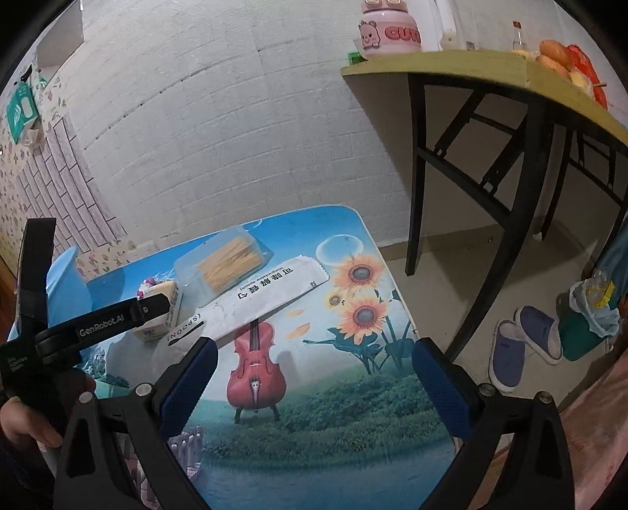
- the spot at pixel (139, 206) depth value: 26.7 inches
- camera distance the spot at pixel (266, 166) minus the spot at pixel (230, 113): 5.2 inches
- range offset the spot at pixel (412, 260) behind the spot at pixel (397, 449): 29.6 inches
- the spot at pixel (285, 136) observed depth: 23.9 inches
- the spot at pixel (241, 304) depth estimate: 7.6 inches
- point-to-point distance the spot at pixel (266, 166)–the spot at pixel (241, 304): 23.2 inches
